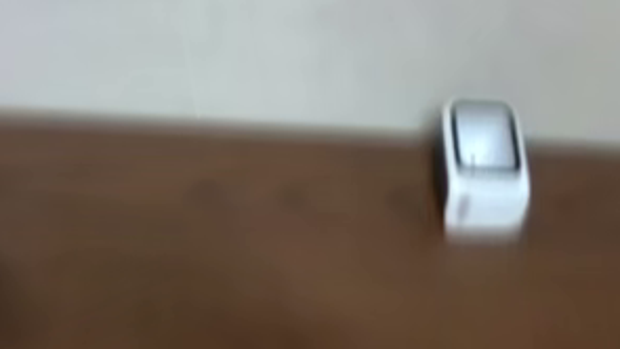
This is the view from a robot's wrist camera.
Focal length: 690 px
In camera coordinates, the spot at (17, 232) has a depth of 0.682 metres.
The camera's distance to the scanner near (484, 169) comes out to 0.690 metres.
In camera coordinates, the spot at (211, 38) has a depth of 0.726 metres.
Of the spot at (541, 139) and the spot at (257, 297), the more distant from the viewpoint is the spot at (541, 139).
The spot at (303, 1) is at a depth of 0.695 metres.
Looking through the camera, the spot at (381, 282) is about 0.659 metres away.
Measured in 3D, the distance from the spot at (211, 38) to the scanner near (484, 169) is 0.303 metres.
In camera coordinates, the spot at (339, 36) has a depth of 0.722 metres.
